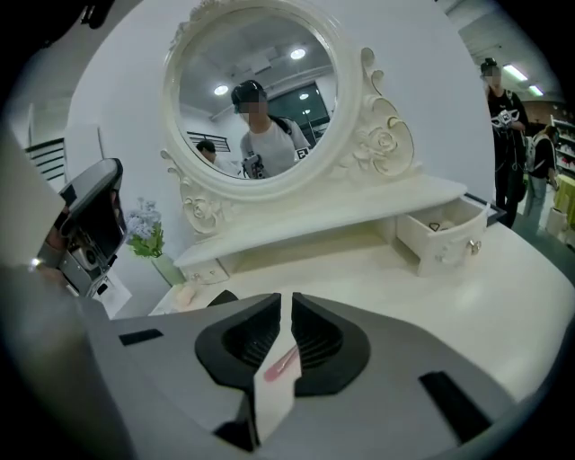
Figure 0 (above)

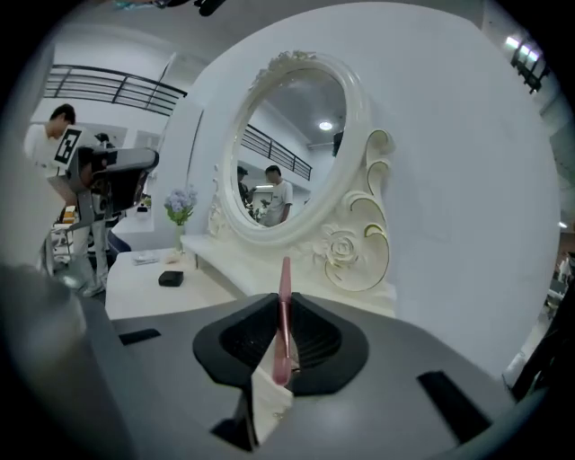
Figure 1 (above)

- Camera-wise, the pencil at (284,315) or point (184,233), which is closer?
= pencil at (284,315)
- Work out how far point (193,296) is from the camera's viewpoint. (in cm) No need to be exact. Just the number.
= 29
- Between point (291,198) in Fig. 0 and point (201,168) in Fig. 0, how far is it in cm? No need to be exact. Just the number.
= 26
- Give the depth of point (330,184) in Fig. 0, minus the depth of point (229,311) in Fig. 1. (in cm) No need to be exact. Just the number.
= 23
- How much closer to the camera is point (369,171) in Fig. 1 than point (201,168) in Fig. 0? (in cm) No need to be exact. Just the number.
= 10
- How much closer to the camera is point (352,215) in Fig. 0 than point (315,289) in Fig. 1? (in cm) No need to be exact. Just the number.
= 6
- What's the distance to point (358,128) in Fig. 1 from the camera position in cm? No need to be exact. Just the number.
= 21
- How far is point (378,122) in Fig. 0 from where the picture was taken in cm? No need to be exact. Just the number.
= 21
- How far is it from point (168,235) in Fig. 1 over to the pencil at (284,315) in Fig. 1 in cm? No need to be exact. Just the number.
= 126
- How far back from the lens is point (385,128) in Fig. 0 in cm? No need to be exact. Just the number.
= 22
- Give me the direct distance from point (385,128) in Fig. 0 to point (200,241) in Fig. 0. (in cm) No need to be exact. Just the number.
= 63
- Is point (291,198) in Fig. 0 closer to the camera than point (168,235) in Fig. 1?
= yes
